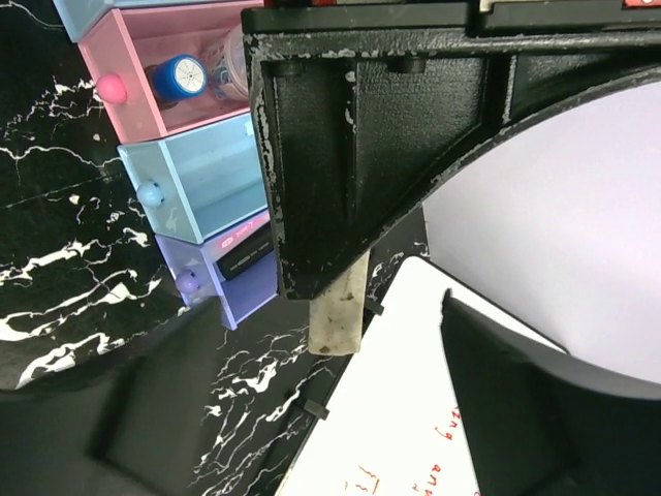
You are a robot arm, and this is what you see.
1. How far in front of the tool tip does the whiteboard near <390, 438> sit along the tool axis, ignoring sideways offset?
6 cm
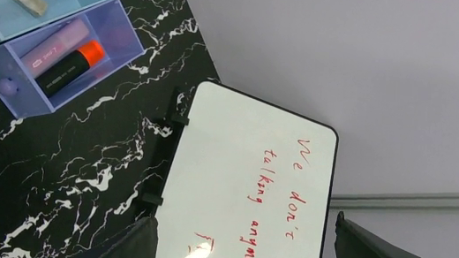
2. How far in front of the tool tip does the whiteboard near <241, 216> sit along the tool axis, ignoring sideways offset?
24 cm
